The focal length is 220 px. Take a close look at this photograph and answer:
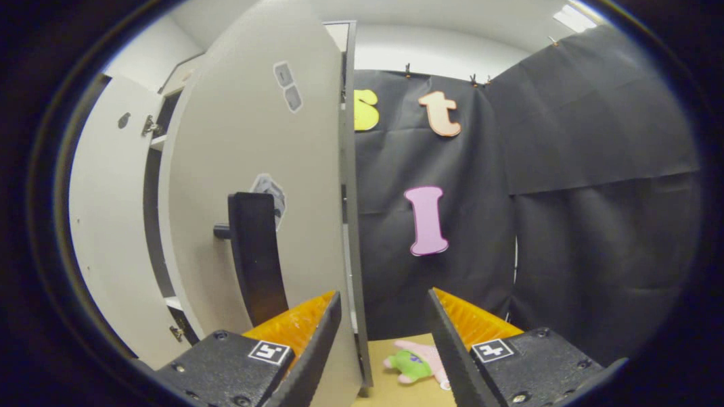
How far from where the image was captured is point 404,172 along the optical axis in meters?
0.85

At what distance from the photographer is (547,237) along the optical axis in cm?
65.1

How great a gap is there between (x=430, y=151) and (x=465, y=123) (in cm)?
27.3

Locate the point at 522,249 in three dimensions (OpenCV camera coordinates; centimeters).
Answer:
(74.3, 24.2, 78.6)

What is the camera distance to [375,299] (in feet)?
2.65

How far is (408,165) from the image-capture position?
2.816 feet

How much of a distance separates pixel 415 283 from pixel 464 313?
797 millimetres

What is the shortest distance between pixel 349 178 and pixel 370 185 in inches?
20.89

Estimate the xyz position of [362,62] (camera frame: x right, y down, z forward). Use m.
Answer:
(-0.015, -0.879, 0.951)

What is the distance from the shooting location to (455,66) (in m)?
0.94

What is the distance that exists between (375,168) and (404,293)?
23.56 inches

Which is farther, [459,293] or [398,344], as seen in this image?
[459,293]

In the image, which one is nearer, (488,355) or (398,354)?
(488,355)

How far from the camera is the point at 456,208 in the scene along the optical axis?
2.778ft

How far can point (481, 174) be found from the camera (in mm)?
862

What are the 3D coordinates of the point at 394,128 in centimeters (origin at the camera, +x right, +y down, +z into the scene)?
(13.9, -37.4, 88.5)

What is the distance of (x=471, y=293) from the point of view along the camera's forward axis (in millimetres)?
822

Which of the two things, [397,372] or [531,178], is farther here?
[531,178]

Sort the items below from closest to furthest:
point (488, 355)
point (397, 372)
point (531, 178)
point (488, 355) → point (397, 372) → point (531, 178)

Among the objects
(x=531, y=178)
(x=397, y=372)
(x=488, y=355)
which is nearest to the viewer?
(x=488, y=355)

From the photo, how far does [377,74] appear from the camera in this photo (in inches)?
36.74

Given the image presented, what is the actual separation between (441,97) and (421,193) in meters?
0.60

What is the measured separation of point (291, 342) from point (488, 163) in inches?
41.01
